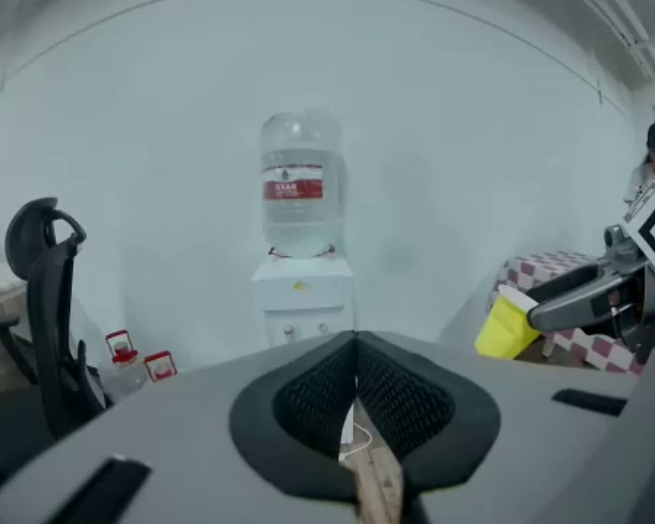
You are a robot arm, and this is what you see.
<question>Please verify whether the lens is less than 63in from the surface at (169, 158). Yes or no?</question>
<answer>yes</answer>
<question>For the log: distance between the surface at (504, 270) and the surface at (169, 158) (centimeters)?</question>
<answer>169.8cm</answer>
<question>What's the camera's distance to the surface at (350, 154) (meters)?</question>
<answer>0.814m</answer>
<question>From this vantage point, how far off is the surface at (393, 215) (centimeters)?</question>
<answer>89.1cm</answer>
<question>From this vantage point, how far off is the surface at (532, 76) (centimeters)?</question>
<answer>72.1cm</answer>
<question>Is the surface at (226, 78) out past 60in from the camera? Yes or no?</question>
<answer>no</answer>
